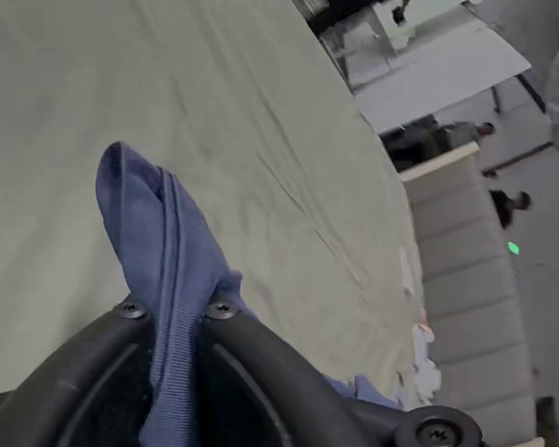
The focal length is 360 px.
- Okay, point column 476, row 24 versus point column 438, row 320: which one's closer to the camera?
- Point column 438, row 320.
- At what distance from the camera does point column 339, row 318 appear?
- 0.55 metres.
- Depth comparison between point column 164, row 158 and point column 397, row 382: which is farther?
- Point column 397, row 382.
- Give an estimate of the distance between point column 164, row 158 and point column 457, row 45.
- 3.93 metres.
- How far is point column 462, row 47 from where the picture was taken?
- 3.16 metres.
